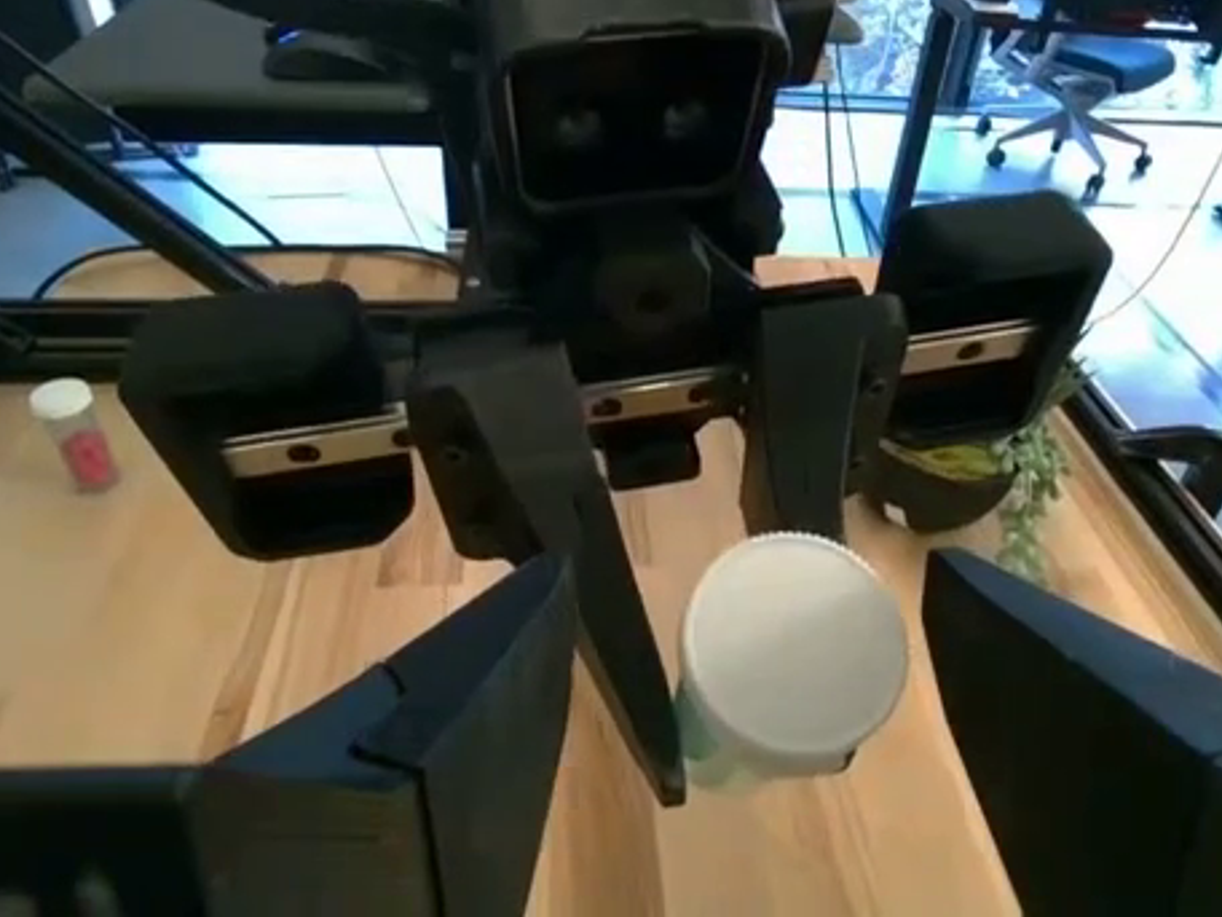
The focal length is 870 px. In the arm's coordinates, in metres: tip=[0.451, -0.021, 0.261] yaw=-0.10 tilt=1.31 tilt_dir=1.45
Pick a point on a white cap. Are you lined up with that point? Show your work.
White cap: at (791, 626)
Where the gripper would land, going straight down: (761, 608)
Error right in the picture: about 0.004 m
Error up in the picture: about -0.003 m
Picture right, in the arm's axes = (cos(yaw), sin(yaw)) = (cos(-0.10), sin(-0.10)) = (0.995, -0.100)
Picture up, in the arm's axes = (-sin(yaw), cos(yaw)) = (0.100, 0.995)
Move = error right * picture right + error up * picture up = 0.004 * (0.995, -0.100) + (-0.003) * (0.100, 0.995) = (0.004, -0.003) m
Target = tip + move = (0.451, -0.021) + (0.004, -0.003) = (0.455, -0.024) m
Distance to move = sqrt(0.004^2 + (-0.003)^2) = 0.005 m
Lined up (within 0.02 m)? 0.005 < 0.02, so yes
